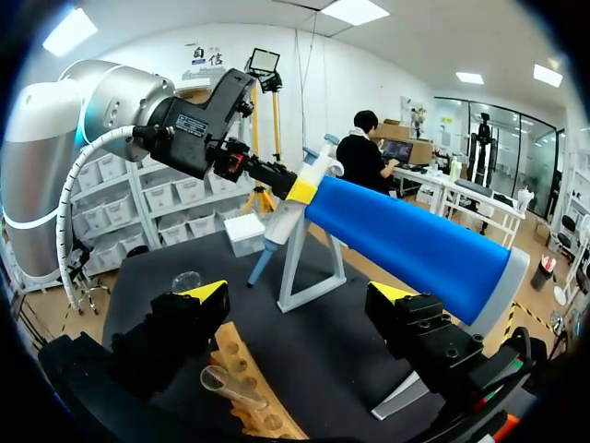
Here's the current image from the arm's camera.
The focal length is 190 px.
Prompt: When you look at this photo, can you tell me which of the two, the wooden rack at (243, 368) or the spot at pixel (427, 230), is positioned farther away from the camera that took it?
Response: The more distant is the wooden rack at (243, 368).

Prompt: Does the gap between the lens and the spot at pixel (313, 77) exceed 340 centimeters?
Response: No

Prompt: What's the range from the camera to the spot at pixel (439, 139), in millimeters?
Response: 4085 millimeters, roughly.

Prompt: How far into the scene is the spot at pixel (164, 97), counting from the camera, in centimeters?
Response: 12.9 centimeters from the camera.

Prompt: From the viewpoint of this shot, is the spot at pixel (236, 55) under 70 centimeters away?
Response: No

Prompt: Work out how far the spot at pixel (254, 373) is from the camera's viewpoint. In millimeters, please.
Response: That's 176 millimeters.

